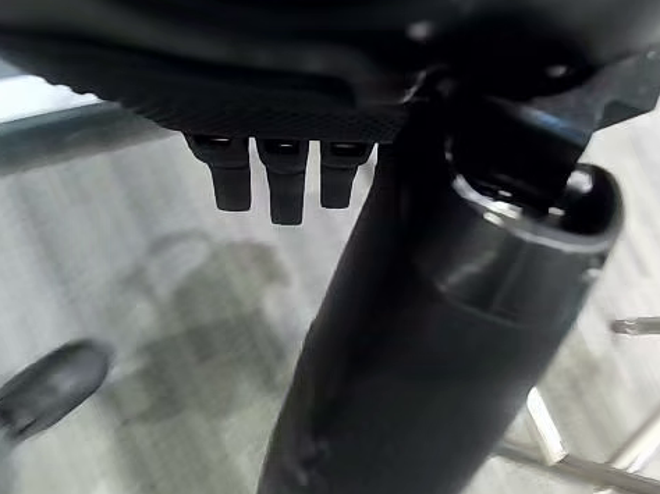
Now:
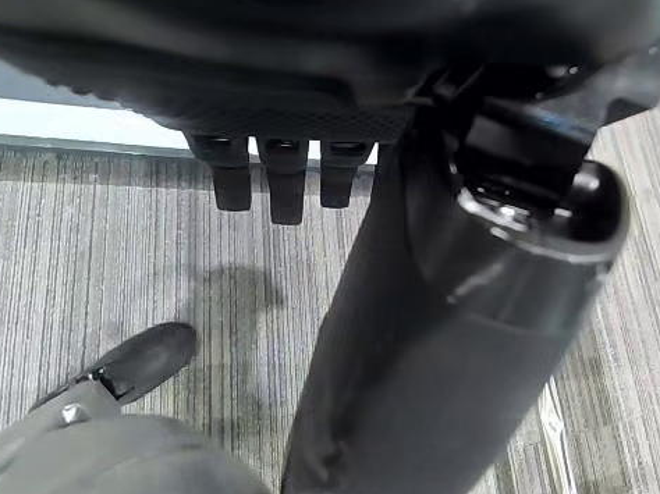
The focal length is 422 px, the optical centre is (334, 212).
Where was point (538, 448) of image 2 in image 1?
hidden
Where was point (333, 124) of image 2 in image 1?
on the gripper
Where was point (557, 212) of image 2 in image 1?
on the gripper
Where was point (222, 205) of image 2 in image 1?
on the gripper
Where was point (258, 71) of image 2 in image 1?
on the gripper
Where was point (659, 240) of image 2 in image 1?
hidden
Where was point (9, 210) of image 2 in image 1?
out of view
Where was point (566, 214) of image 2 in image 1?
on the gripper
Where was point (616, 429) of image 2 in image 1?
hidden
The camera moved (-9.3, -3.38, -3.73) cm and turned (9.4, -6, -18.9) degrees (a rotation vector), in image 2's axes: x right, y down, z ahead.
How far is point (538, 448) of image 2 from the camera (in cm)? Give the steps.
In image 1: hidden, so can't triangulate
Depth ≈ 73.2 cm
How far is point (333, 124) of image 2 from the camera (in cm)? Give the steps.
In image 1: it moves with the camera, so can't triangulate
Depth ≈ 7.4 cm
